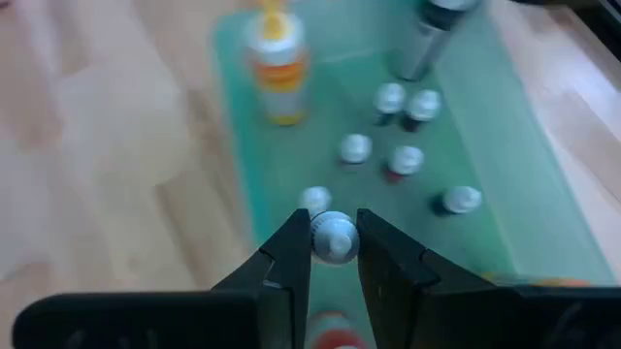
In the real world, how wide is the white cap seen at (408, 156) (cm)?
~2.3 centimetres.
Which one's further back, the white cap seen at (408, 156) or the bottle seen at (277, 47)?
The white cap.
